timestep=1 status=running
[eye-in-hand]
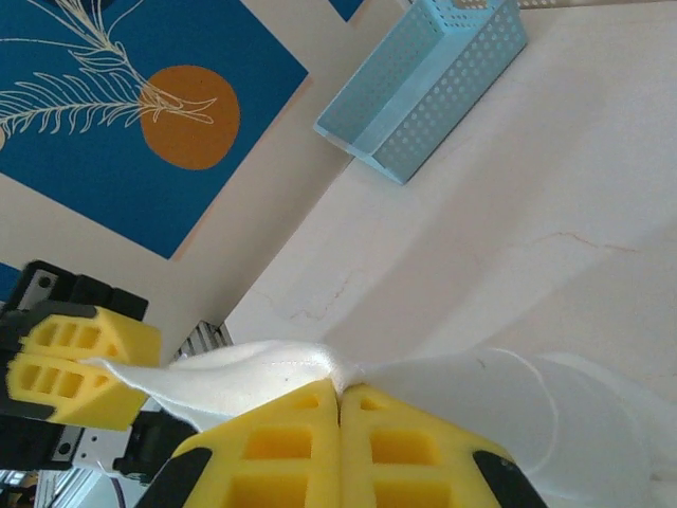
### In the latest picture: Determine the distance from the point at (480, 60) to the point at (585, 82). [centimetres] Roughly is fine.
13

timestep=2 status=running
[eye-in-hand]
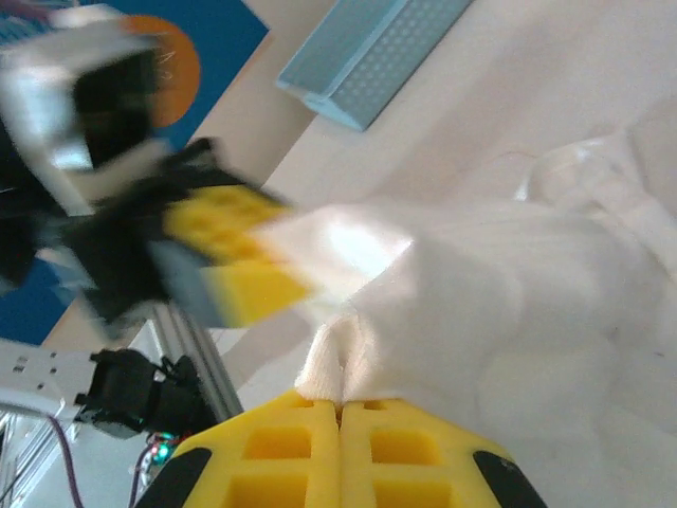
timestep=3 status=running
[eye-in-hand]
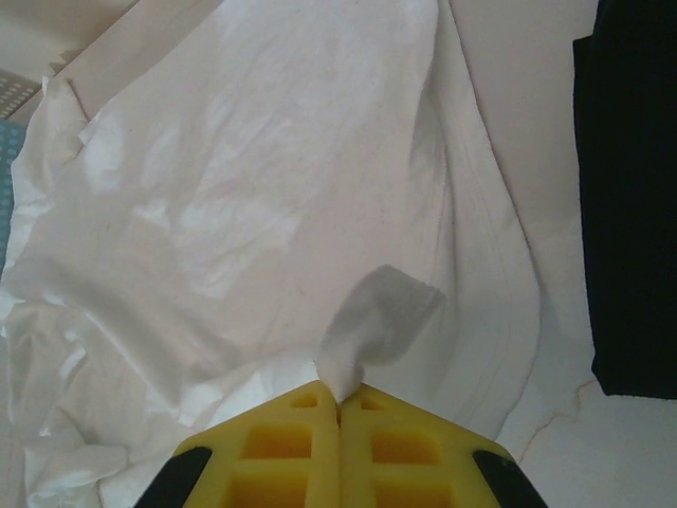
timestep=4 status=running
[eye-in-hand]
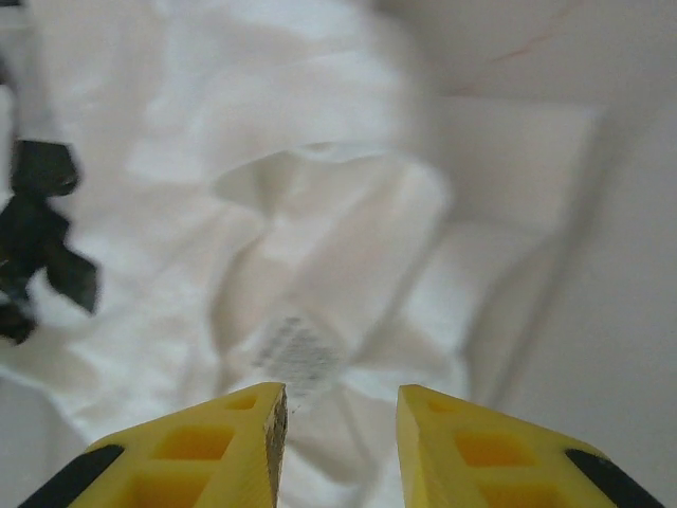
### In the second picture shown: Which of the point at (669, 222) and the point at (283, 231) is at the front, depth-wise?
point at (283, 231)

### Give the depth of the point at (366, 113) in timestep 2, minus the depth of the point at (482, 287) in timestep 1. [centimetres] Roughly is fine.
14

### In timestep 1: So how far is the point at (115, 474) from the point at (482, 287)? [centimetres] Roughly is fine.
45

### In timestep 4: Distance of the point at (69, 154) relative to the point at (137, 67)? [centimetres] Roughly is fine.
6

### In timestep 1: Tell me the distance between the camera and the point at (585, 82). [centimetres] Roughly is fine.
48

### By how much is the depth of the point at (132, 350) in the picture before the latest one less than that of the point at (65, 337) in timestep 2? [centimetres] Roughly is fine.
39

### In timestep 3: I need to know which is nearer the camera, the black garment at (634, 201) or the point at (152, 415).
black garment at (634, 201)

